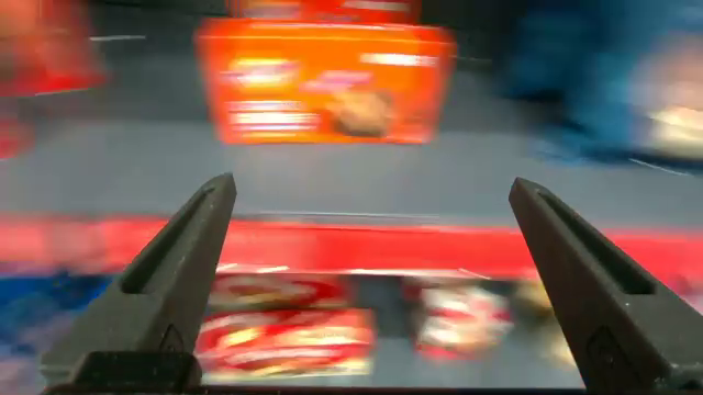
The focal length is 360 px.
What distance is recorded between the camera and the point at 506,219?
29.1 centimetres

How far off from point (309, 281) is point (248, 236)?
0.314 m

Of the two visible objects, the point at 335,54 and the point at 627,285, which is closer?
the point at 627,285

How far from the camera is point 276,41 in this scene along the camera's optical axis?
0.986 feet

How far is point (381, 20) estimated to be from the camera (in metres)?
0.451

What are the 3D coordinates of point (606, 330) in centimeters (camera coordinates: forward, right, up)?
(7.8, 5.5, -2.9)

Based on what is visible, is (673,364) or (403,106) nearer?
(673,364)

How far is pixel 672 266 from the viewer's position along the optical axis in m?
0.309

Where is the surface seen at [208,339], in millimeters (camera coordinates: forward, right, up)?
(502, -197, -199)

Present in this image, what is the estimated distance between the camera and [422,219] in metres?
0.289

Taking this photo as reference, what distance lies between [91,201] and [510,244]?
334 mm

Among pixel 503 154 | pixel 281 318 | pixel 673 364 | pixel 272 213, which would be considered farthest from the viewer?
pixel 281 318

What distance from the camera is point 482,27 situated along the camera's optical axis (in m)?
0.508

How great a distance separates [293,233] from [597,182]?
0.930 ft

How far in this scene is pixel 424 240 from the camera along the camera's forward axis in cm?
29.0

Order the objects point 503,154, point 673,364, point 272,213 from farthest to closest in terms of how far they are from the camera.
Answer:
point 503,154 > point 272,213 > point 673,364

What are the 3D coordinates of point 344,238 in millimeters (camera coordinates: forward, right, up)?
(286, -4, -33)

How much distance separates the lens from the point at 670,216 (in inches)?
12.07

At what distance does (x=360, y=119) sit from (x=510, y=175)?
15.0 centimetres

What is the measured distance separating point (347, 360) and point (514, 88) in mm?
431

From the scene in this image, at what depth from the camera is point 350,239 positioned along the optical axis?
0.942 feet

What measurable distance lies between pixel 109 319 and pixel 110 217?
24.5 centimetres

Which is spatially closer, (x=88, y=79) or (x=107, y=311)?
(x=107, y=311)
